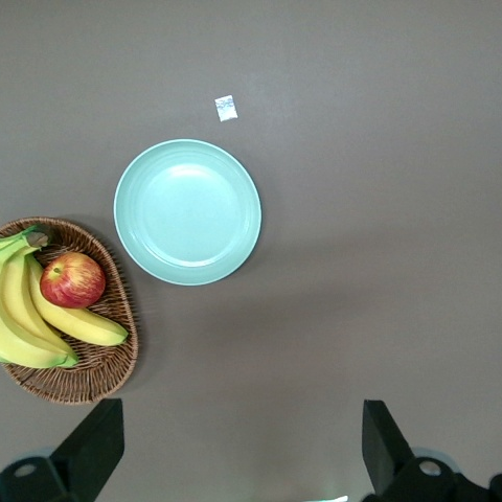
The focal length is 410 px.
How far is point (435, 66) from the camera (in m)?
0.536
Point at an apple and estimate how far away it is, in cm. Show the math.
Position in the image: (72, 282)
Endpoints: (72, 252), (72, 307)
Apparent size = 307 − 252 = 55 px
Physical size ≈ 7.2 cm
Depth = focal length × physical size ÷ apparent size = 410 × 7.2 ÷ 55 = 53.7 cm
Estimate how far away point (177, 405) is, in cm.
63.5
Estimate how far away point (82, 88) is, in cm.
53.4
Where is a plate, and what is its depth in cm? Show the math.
Position in the image: (186, 204)
Endpoints: (114, 212), (260, 212)
Apparent size = 260 − 114 = 146 px
Physical size ≈ 19.8 cm
Depth = focal length × physical size ÷ apparent size = 410 × 19.8 ÷ 146 = 55.6 cm
